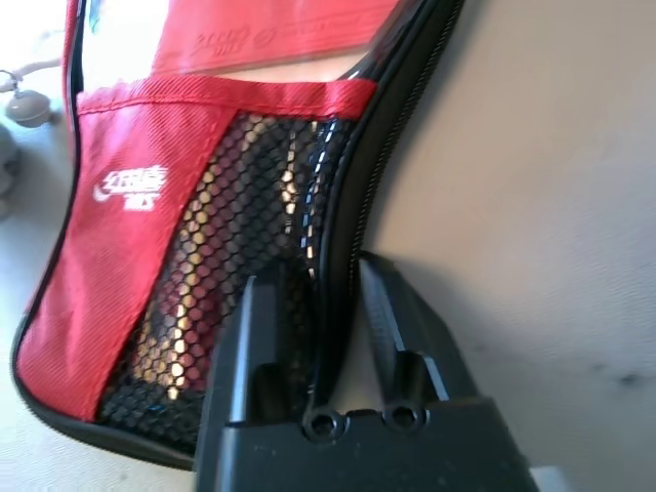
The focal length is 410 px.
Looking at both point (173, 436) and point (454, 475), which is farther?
point (173, 436)

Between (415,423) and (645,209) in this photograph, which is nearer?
(415,423)

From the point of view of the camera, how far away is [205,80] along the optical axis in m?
0.135

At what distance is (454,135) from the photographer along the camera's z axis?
131mm

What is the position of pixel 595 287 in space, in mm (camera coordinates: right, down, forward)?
(75, 11, 109)

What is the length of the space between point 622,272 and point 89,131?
0.187m

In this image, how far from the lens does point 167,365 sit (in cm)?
12.9

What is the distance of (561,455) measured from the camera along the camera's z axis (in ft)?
0.348

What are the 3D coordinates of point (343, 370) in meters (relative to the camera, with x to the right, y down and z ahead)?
(0.007, 0.040, 0.128)

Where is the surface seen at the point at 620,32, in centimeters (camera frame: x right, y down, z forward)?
(8.9, -6.3, 11.9)

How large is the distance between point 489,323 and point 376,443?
0.071 meters

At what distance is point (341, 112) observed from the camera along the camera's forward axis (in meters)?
0.121

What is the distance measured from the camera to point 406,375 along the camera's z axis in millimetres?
88

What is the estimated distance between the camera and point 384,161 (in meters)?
0.133

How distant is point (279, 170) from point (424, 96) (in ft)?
0.186

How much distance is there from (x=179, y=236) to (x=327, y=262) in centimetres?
5.1

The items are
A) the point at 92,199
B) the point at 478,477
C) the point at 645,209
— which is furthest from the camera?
the point at 92,199

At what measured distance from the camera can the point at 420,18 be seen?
12.4cm

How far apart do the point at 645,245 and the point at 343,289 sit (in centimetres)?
8.2

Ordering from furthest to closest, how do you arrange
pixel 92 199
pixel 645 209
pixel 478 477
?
pixel 92 199, pixel 645 209, pixel 478 477

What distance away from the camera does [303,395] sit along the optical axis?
0.399 ft

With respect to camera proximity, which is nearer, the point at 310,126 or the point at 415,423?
the point at 415,423

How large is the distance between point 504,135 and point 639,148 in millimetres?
35
